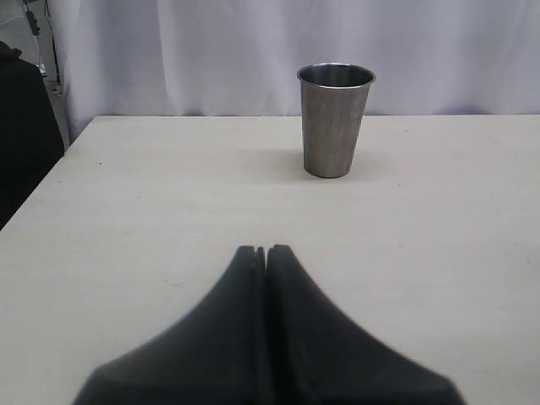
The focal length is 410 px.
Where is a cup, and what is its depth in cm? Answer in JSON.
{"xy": [334, 88], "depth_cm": 44.1}
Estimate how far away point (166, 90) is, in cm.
66.2
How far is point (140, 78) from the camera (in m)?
0.651
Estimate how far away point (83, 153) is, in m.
0.571
